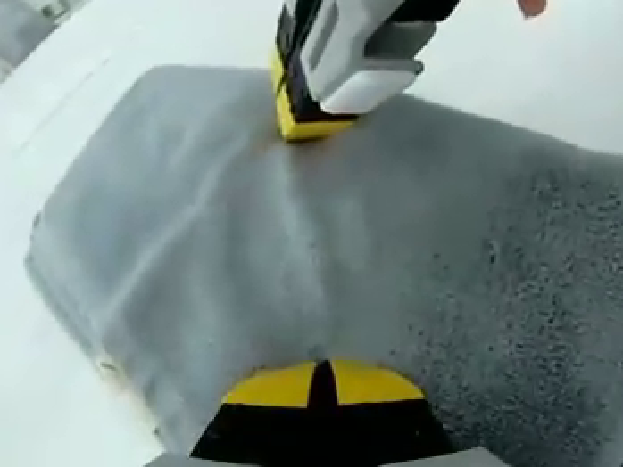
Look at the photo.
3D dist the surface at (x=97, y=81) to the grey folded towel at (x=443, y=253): 384mm
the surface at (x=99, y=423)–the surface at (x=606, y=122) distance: 274mm
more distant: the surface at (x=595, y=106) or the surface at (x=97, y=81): the surface at (x=97, y=81)
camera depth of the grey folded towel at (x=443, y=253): 122mm
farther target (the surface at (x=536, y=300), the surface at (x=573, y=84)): the surface at (x=573, y=84)
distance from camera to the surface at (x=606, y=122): 130mm
